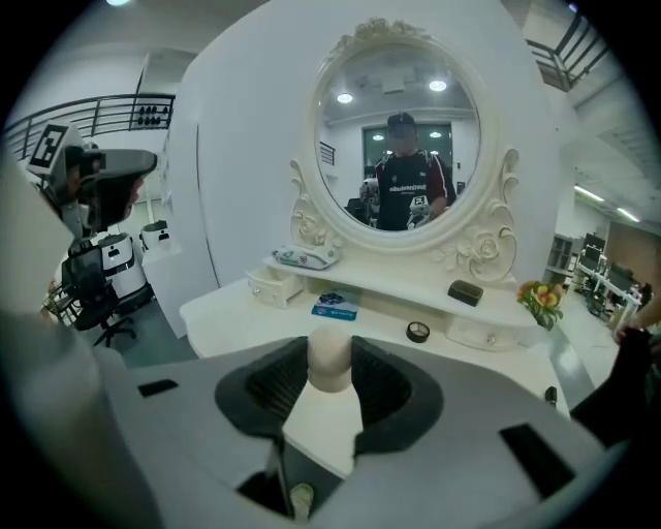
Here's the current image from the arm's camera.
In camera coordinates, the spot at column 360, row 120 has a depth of 0.355 m.
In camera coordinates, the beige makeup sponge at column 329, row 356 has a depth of 0.097 m.
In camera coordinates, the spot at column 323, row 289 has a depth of 0.488 m.
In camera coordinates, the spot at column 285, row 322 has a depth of 0.355 m.
